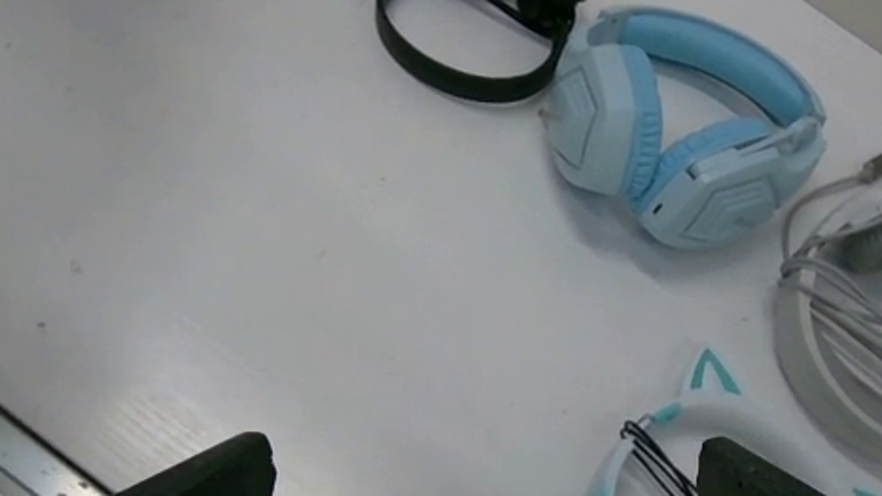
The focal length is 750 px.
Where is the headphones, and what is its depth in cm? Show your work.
Position in the image: (697, 194)
Edge pixels: (567, 48), (789, 196)
Span in the image = √((789 − 567)² + (196 − 48)²) = 267 px
Real span ≈ 18.0 cm
Depth = focal length × real span ÷ span in the image = 750 × 18.0 ÷ 267 = 50.6 cm
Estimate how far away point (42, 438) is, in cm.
39.5
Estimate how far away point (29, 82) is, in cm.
47.4
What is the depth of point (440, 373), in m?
0.46
